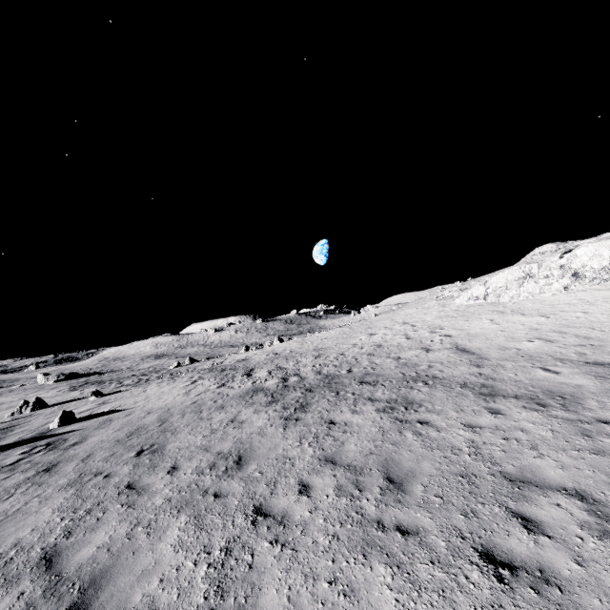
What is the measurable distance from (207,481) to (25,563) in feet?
11.3

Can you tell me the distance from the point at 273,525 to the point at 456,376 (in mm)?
9151

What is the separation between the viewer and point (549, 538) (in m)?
4.68

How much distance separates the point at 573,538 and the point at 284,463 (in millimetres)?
5716

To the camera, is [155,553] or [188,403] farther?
[188,403]

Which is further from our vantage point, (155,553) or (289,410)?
(289,410)

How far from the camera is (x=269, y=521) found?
591 cm

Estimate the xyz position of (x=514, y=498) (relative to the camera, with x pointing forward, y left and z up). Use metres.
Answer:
(5.57, -3.82, -3.54)

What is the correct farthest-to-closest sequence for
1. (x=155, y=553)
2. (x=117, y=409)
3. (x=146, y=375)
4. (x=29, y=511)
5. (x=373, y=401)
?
(x=146, y=375) > (x=117, y=409) > (x=373, y=401) > (x=29, y=511) > (x=155, y=553)

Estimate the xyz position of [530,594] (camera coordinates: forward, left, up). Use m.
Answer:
(3.94, -2.91, -3.74)

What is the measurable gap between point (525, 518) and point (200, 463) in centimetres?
757

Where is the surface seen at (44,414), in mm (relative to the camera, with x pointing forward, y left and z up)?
(22969, 19631, -8219)

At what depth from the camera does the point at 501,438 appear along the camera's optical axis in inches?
291

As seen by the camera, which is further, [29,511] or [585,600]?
[29,511]

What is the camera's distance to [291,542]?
210 inches

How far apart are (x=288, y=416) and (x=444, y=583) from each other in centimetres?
742

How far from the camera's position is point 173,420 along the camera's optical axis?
13.1m

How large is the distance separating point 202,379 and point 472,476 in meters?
20.7

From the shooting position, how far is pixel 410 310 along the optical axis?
32125 mm

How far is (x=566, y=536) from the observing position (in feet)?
15.4

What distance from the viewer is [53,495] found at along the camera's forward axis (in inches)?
319

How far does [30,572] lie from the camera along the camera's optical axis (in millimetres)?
5543

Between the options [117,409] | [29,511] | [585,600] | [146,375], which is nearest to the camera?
[585,600]
